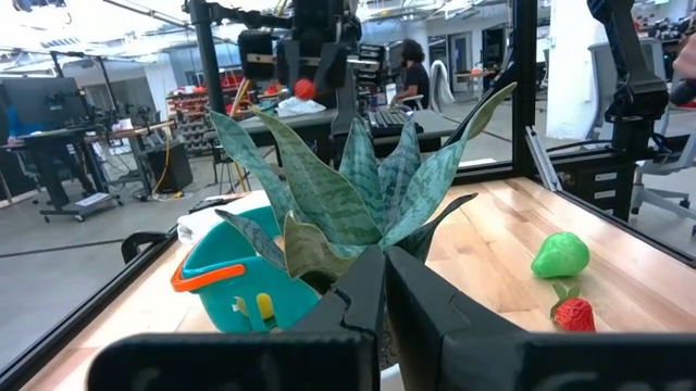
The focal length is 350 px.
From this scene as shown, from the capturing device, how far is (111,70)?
4.241 m

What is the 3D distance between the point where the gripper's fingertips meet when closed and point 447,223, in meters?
0.505

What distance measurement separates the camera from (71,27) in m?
3.965

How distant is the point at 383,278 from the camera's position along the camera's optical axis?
0.267 ft

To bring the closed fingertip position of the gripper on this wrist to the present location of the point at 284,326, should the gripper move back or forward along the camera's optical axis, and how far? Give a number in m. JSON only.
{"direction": "forward", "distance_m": 0.276}

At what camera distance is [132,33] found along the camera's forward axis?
413.4 cm

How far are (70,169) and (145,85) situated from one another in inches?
52.02

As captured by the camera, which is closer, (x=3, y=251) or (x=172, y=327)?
(x=172, y=327)

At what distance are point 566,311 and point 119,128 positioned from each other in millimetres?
4712

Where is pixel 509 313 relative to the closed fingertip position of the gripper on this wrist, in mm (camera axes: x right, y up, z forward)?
(160, -103, 267)

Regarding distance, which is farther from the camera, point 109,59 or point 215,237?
point 109,59

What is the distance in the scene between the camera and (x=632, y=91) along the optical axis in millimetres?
688

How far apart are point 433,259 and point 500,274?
90mm

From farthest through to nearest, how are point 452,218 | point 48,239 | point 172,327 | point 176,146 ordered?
point 176,146 → point 48,239 → point 452,218 → point 172,327

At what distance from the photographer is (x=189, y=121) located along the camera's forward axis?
3990 millimetres

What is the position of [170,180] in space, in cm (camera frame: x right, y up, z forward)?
(-204.7, 21.2, 396.6)

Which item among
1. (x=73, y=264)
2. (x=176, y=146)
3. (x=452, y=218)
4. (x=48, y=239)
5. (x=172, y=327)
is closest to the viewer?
(x=172, y=327)

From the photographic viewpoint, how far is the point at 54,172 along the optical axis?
3.703 m

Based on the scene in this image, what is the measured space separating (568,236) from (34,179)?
5.047m

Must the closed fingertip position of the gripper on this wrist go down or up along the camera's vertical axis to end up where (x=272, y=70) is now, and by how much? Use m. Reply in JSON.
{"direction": "up", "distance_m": 0.188}

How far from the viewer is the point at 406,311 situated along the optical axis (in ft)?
0.255

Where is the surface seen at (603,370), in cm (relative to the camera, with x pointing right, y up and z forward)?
(2.6, -1.8, 3.6)

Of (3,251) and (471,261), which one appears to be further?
(3,251)

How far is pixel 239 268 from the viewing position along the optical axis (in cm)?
34.7

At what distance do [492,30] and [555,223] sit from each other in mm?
4275

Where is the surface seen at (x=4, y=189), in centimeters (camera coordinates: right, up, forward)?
(-365.9, 10.6, 368.7)

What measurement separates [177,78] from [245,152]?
16.247 ft
